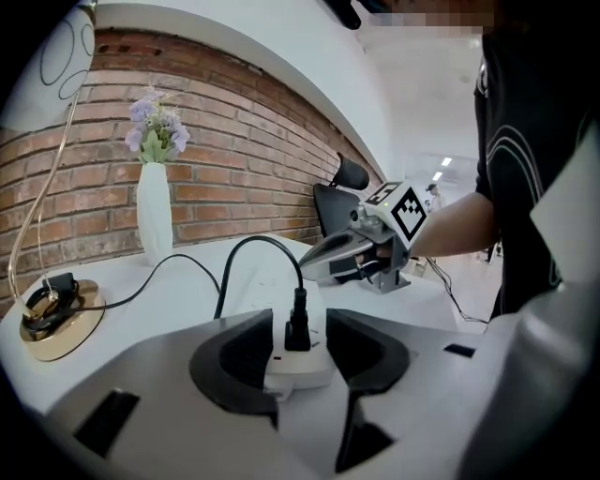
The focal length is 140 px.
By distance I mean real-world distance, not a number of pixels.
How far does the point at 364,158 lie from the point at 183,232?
1641mm

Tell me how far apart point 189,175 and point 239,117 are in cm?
27.2

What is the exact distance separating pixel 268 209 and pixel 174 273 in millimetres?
424

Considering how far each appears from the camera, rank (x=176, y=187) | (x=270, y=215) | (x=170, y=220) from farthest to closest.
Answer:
(x=270, y=215)
(x=176, y=187)
(x=170, y=220)

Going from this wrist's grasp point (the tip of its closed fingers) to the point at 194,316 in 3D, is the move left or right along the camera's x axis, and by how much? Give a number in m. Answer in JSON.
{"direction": "left", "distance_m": 0.139}

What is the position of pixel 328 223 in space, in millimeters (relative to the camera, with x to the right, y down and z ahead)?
(143, -86, 692)

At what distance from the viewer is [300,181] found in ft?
2.257

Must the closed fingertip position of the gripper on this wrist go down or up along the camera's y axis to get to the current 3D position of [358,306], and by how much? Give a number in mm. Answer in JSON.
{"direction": "down", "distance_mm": 39}

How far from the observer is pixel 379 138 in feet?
3.999

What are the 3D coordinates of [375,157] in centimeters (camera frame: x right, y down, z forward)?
(74.7, -83.1, 118.3)

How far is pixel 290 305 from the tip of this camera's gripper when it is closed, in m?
0.038

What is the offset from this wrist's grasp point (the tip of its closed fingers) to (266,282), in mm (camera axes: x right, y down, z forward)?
(-53, 3, 74)

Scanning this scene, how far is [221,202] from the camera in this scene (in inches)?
16.73

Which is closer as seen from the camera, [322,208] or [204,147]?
[204,147]

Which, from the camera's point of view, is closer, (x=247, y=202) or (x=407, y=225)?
(x=407, y=225)

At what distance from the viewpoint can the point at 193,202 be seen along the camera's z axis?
1.169 ft

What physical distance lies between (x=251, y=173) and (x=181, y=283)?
431mm

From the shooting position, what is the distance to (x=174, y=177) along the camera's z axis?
0.980ft

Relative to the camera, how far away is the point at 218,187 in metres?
0.406

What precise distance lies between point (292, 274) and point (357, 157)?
1398 mm

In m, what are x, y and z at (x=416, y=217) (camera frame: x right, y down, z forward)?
(0.149, -0.031, 0.149)

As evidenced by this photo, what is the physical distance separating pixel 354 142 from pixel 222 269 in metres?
1.215

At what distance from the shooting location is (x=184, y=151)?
296 mm

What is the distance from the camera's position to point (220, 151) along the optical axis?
37.6 cm

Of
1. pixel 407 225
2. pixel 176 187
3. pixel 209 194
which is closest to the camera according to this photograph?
pixel 407 225

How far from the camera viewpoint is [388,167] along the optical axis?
1853mm

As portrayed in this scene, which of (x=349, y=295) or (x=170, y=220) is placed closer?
(x=349, y=295)
